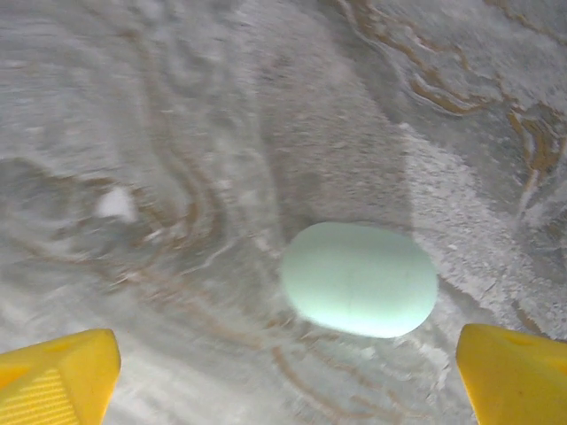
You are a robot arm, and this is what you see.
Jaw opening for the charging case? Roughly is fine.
0.06 meters

